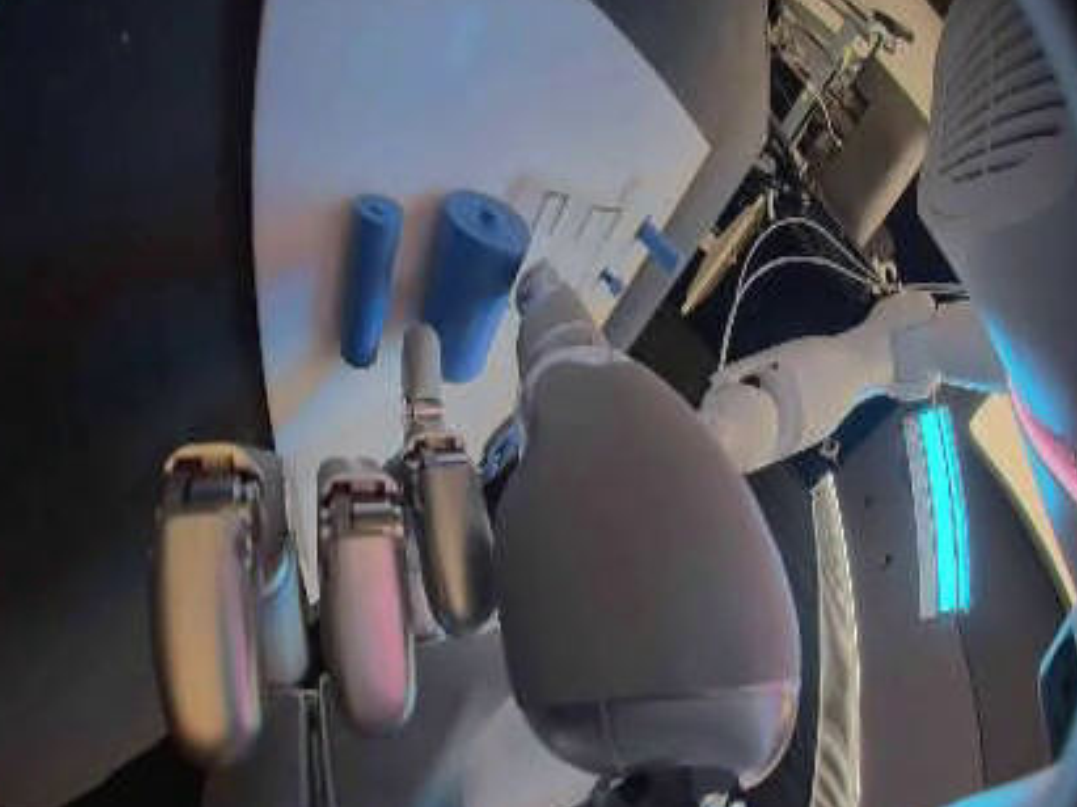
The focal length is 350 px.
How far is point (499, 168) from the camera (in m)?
0.126
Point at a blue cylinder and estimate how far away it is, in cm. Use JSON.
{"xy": [376, 221], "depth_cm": 8.7}
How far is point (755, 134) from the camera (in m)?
0.389
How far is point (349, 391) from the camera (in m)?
0.150
